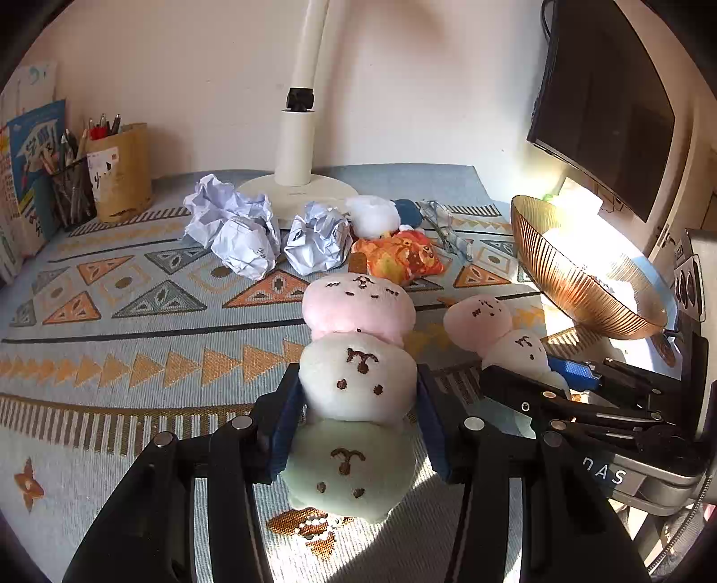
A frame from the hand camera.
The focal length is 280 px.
Determine whether point (405, 102) is positioned at a distance of less than 8in from the camera. Return a boolean.
false
Which is farther from the spot the photo was taken from, the patterned mat @ (135, 314) or the three-ball plush @ (356, 386)?
the patterned mat
In terms of distance to the camera, which is greater: point (583, 346) or point (488, 253)?
point (488, 253)
Which of these two is further from the camera: point (371, 78), point (556, 292)?
point (371, 78)
What is the direct line distance between the three-ball plush @ (356, 386) and point (226, 319)?
4.8in
I'd like to know which is nearer the camera: point (523, 376) or point (226, 319).
point (523, 376)
So how far is point (488, 253) from the patterned mat @ (135, 314)?
14.7in
